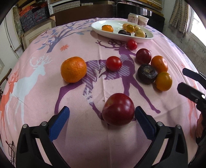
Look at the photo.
Q: I want the one farther from the camera, the dark red plum at pixel (118, 109) or the red tomato at pixel (113, 63). Use a full sentence.
A: Of the dark red plum at pixel (118, 109) and the red tomato at pixel (113, 63), the one with the larger depth is the red tomato.
Q: Which one is deeper in the image, pixel (47, 123) or the dark purple fruit at pixel (147, 74)? Use a full sentence.
A: Of the dark purple fruit at pixel (147, 74) and pixel (47, 123), the camera is farther from the dark purple fruit at pixel (147, 74).
Q: Can you measure the dark purple fruit at pixel (147, 74) to pixel (105, 57)? Round it. Use a full sentence.
A: From the dark purple fruit at pixel (147, 74) to pixel (105, 57) it is 10cm.
